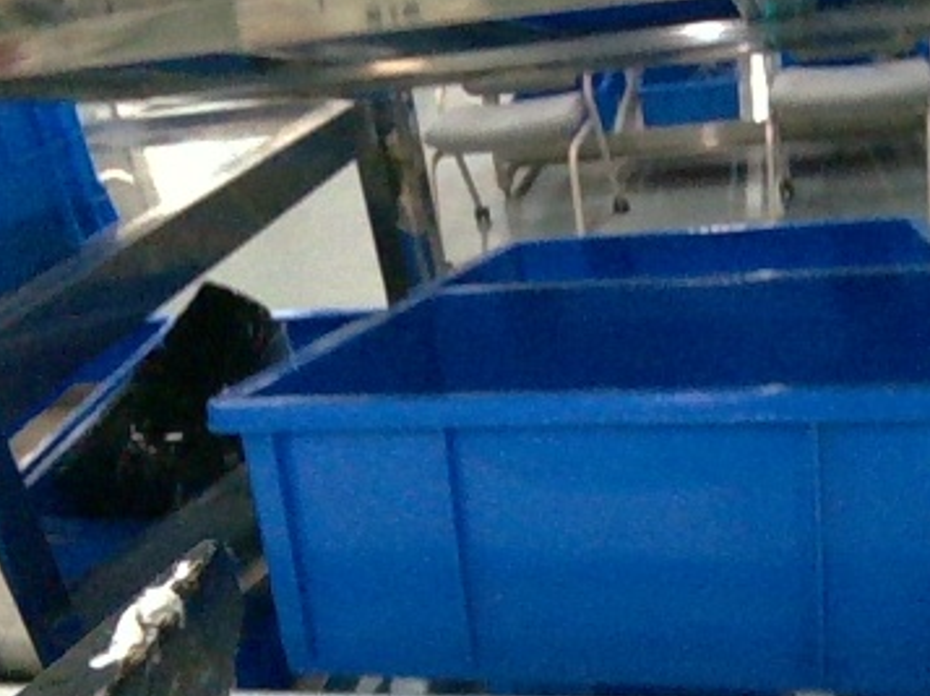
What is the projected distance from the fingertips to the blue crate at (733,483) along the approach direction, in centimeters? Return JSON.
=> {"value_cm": 33.8}
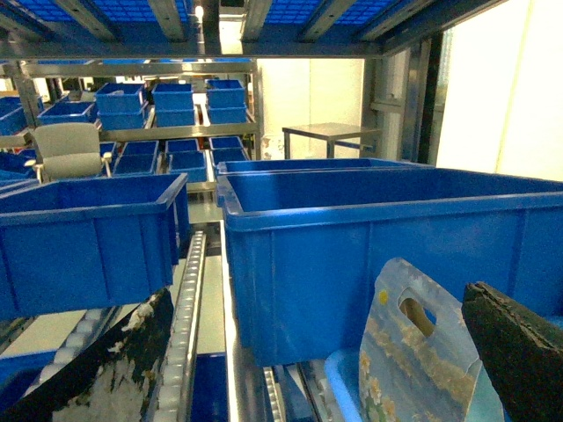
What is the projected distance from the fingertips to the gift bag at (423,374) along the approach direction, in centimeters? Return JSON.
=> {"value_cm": 7.9}
